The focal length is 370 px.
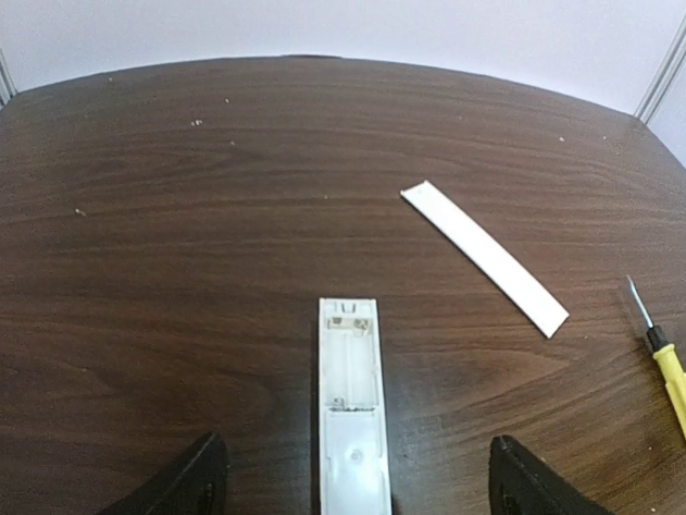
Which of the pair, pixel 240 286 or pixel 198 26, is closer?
pixel 240 286

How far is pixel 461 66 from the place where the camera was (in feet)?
1.603

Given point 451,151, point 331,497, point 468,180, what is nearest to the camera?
point 331,497

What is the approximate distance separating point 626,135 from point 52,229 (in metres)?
0.739

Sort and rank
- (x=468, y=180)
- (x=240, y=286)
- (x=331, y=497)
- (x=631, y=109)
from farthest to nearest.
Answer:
(x=631, y=109) > (x=468, y=180) > (x=240, y=286) > (x=331, y=497)

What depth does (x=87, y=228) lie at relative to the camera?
0.228 m

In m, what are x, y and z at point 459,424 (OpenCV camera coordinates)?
(0.060, 0.087, 0.171)

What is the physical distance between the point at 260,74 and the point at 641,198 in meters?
0.481

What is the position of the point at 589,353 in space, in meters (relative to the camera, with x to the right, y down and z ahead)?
(0.166, 0.063, 0.202)

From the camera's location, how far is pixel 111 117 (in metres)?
0.324

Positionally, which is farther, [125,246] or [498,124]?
[498,124]

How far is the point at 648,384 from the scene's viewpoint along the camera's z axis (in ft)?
0.614

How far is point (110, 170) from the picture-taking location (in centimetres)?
26.9

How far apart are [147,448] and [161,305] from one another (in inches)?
3.28

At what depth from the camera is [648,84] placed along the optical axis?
0.486m

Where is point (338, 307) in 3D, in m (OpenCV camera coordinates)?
(-0.002, 0.025, 0.183)

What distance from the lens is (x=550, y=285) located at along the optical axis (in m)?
0.234

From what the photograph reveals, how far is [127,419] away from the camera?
0.154 meters

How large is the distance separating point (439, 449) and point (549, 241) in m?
0.191

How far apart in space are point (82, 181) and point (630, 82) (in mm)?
840

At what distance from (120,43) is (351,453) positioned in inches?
22.18

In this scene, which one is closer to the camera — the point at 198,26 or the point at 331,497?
the point at 331,497

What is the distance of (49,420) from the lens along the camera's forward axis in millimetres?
144
